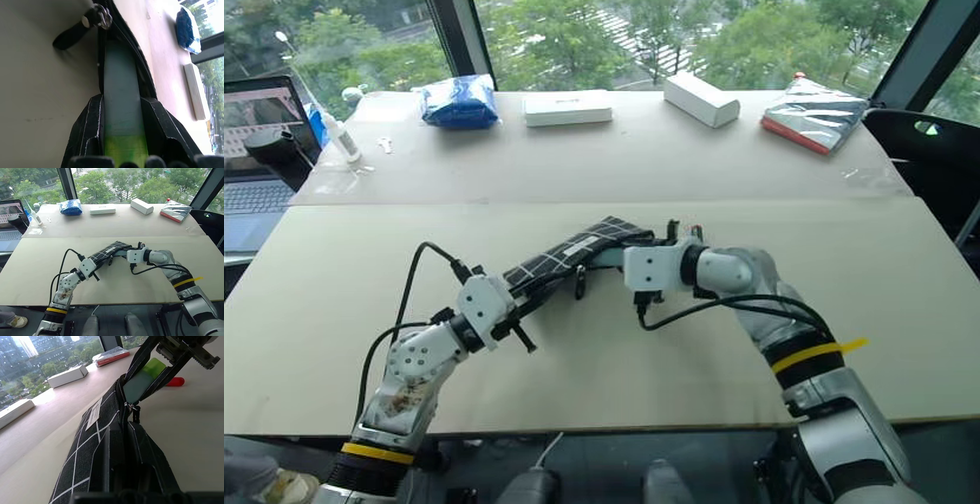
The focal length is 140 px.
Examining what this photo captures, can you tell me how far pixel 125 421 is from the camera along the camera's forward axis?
10.9 cm

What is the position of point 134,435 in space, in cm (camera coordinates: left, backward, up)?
(-1.2, -7.5, -0.8)

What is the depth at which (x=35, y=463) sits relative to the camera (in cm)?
20.6

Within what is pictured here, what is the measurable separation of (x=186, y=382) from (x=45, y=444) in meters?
0.26

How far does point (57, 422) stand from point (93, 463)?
9.85 inches

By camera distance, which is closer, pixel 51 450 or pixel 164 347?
pixel 164 347

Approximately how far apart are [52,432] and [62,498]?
18.0cm

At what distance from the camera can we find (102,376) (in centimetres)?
44.3

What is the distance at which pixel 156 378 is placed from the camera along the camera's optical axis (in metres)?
0.16

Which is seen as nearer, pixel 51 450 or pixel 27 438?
pixel 51 450

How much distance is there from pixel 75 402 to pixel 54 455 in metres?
0.17

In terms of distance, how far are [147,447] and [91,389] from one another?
0.33 m

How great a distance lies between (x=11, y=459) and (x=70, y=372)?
0.37 m

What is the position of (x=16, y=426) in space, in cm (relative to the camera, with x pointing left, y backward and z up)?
(26.0, -37.6, -1.5)

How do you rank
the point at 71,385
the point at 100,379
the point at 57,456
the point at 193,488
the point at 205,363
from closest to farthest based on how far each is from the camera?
the point at 193,488 → the point at 205,363 → the point at 57,456 → the point at 100,379 → the point at 71,385

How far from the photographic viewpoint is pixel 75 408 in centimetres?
31.9

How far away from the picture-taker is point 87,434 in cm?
14.5

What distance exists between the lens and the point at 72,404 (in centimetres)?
34.4

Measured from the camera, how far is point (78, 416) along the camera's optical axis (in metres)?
0.28

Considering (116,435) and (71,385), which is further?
(71,385)

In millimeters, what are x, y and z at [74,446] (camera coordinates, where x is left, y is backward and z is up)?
(40, -153, -28)

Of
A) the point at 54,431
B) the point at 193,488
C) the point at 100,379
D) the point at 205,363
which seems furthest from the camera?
the point at 100,379

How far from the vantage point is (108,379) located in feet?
1.26
